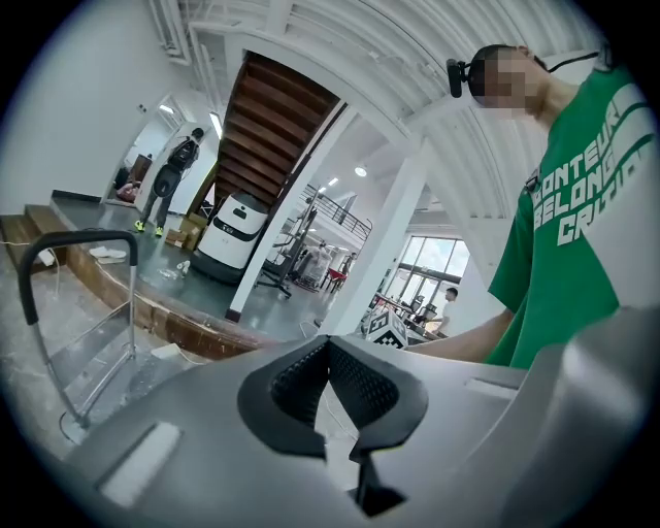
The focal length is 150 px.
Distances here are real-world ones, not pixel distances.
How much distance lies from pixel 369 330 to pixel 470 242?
3196 millimetres

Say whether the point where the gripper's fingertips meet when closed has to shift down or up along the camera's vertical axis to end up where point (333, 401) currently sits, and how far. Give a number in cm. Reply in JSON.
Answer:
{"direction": "down", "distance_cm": 123.8}

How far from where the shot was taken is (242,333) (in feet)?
3.585

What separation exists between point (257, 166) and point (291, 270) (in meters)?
2.503

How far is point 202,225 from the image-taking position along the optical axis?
1.984 meters

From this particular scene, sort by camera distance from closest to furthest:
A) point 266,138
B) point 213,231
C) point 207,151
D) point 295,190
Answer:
point 295,190
point 213,231
point 266,138
point 207,151

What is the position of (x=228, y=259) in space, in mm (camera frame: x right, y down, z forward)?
(-1170, -31, 1626)

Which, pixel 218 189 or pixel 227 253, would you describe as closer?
pixel 227 253

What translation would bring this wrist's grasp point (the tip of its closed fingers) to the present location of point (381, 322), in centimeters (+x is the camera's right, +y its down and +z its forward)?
(10.1, 7.5, 20.0)

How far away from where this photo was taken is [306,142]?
1.741 metres

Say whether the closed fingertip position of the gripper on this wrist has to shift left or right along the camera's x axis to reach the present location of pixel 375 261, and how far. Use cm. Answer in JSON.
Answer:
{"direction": "right", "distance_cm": 39.3}

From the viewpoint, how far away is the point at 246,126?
1573 mm

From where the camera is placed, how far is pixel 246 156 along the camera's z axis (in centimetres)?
201.5

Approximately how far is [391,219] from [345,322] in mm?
1011

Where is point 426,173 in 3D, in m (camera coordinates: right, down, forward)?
(1.066, -0.973, 1.422)

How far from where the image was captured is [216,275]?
61.49 inches

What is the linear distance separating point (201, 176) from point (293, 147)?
10.145 feet

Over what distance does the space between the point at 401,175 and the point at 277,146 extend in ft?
5.431

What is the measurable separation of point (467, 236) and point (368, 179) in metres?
5.617

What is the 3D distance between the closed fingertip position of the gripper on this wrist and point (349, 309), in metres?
1.255

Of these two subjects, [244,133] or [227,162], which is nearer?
[244,133]

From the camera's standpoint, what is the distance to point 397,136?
1.314 metres

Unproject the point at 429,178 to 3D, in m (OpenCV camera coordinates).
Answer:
(1.248, -1.040, 1.619)

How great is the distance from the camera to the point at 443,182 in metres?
1.578

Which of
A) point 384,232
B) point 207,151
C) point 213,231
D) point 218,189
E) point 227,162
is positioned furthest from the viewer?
point 207,151

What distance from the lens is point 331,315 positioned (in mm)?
1444

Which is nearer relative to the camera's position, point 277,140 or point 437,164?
point 437,164
